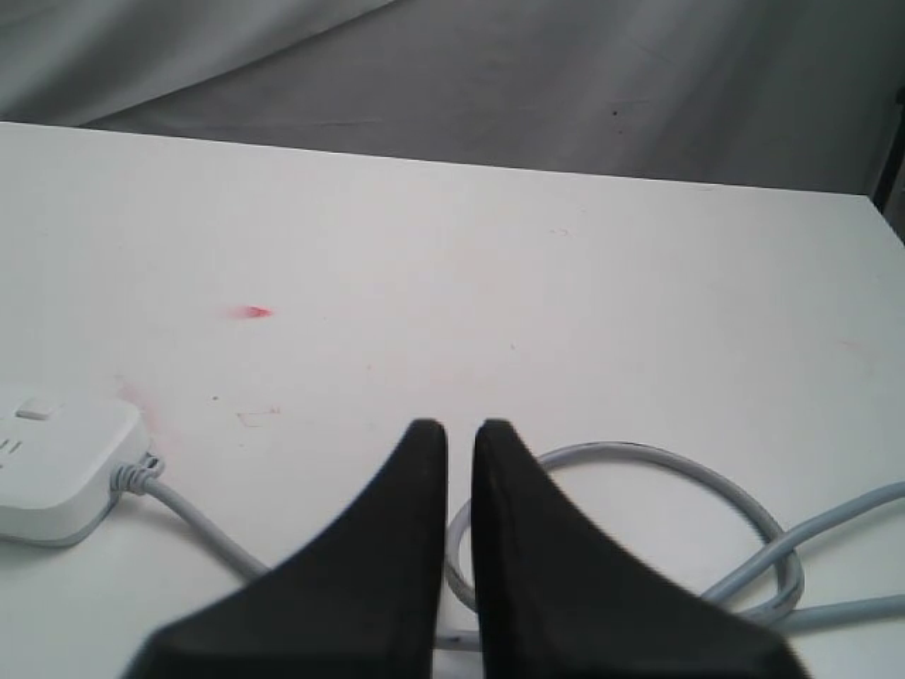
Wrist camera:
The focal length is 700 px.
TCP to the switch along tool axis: 203 mm
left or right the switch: Left
